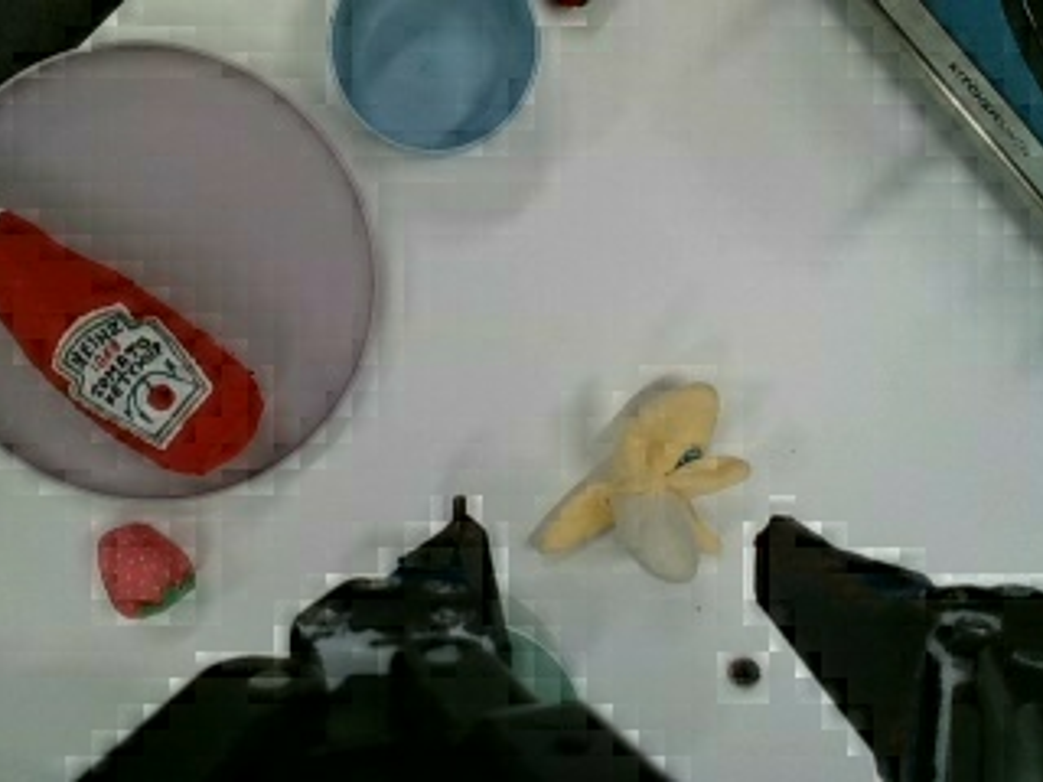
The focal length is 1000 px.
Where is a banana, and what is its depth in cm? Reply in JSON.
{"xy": [650, 477], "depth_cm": 56.5}
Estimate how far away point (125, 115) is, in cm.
57.1
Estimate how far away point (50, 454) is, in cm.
56.2
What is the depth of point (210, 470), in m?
0.556
